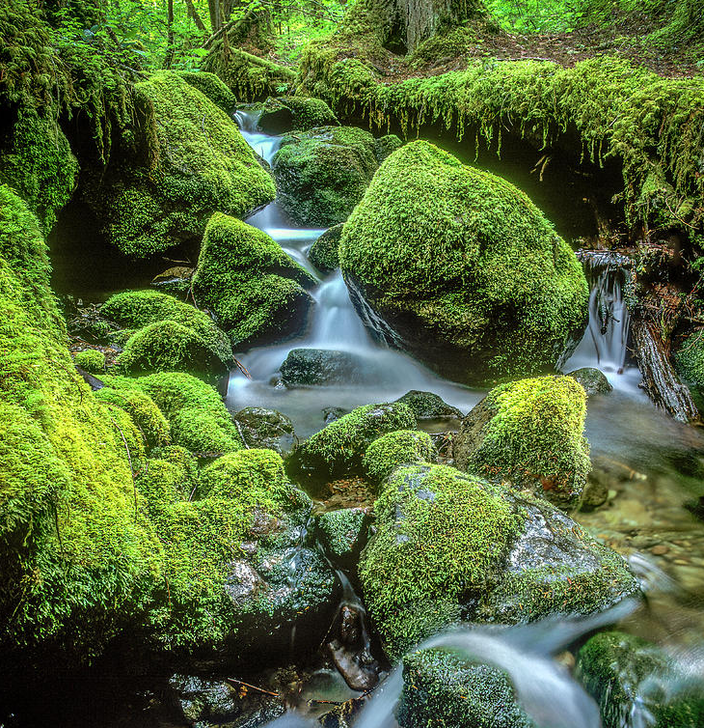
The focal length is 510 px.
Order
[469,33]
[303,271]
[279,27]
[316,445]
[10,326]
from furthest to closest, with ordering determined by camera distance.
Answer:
[279,27] → [469,33] → [303,271] → [316,445] → [10,326]

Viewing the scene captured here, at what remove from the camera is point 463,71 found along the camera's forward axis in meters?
7.68

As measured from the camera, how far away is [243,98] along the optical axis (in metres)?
10.7

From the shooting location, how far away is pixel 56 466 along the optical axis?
174 centimetres

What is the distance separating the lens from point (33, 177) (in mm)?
3752

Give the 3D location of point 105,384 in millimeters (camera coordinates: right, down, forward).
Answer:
(-1598, 139, 3360)

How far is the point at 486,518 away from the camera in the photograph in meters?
2.71

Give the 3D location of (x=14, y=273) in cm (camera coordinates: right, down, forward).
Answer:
(-157, -42, 245)

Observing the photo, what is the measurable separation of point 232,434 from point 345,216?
4.91 metres

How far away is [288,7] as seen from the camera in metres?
10.9

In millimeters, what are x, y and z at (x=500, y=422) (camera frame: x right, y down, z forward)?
(1104, 434, 3700)

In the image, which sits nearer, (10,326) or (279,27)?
(10,326)

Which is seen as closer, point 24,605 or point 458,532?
point 24,605

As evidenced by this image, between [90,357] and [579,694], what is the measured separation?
12.5 ft

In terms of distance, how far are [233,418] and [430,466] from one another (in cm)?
207

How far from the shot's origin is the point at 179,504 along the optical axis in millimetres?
2580

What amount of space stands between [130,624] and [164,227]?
5097mm

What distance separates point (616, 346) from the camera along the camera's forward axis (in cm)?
590

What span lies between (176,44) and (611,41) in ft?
26.5

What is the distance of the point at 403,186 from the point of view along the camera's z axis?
5.05 m

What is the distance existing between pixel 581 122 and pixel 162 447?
5901mm

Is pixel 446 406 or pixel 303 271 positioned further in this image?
pixel 303 271

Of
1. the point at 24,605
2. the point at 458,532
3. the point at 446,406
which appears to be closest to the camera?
the point at 24,605
